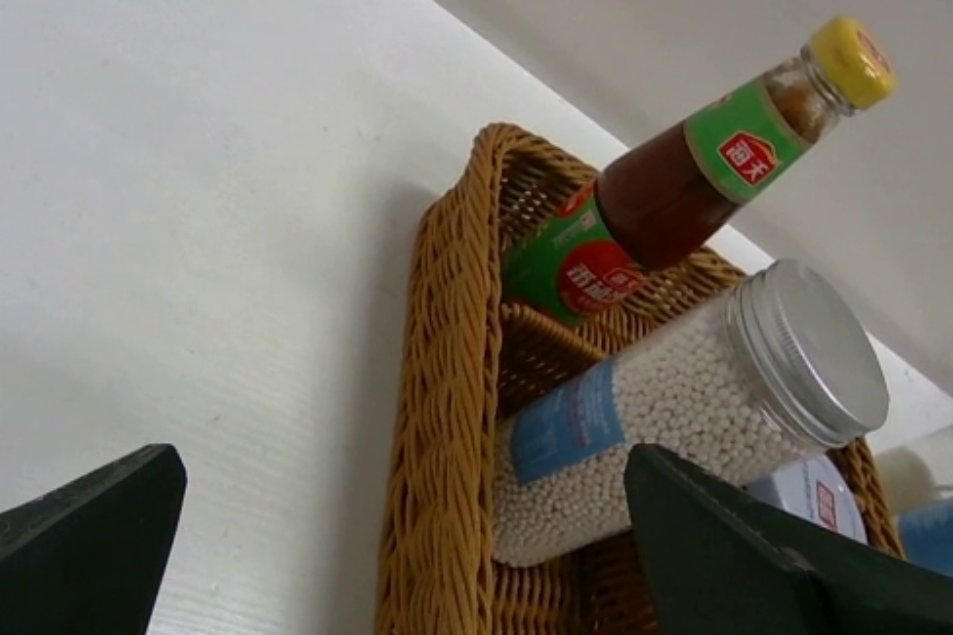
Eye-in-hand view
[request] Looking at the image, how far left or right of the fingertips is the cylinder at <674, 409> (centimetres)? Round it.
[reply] Right: 8cm
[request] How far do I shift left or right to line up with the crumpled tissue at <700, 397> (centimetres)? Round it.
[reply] No crumpled tissue in this image
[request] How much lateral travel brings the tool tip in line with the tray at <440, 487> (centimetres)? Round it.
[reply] Right: 1cm
